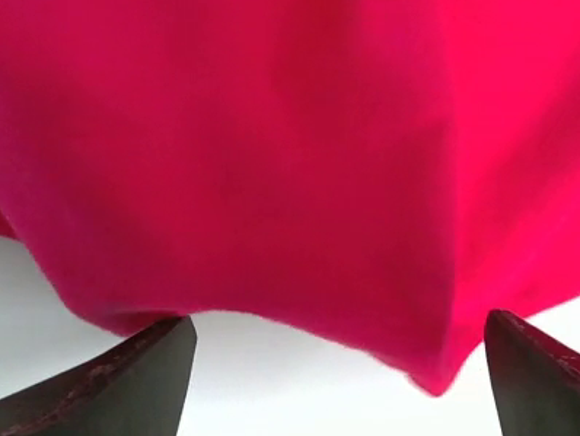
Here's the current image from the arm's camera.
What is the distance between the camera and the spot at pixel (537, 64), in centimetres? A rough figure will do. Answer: 16 cm, roughly.
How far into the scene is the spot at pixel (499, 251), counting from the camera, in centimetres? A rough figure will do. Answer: 18 cm from the camera.
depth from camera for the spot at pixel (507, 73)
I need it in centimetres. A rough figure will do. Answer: The camera is 16 cm from the spot at pixel (507, 73).
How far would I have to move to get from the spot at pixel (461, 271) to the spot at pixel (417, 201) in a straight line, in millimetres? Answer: 30 mm or so.
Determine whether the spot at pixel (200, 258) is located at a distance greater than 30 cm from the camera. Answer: nope
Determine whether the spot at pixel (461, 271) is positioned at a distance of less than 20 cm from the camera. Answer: yep
